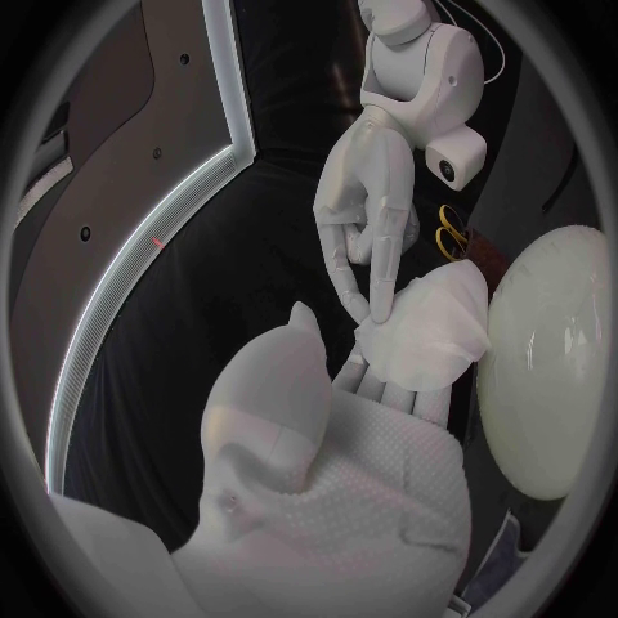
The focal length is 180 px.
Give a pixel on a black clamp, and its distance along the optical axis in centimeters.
The camera can't see the black clamp from here.
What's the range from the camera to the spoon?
The camera can't see the spoon from here.
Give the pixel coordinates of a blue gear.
No blue gear in view, so I can't say.
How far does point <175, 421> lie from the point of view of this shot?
Close to 57.1 cm.
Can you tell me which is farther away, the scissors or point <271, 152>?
Point <271, 152> lies farther out.
